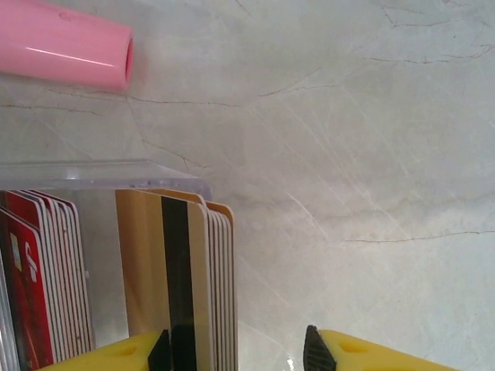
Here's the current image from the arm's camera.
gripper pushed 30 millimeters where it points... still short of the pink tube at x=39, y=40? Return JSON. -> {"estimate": true}
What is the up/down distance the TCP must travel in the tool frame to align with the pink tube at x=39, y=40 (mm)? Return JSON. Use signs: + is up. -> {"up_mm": 74}
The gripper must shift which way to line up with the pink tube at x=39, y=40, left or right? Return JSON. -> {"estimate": "left"}
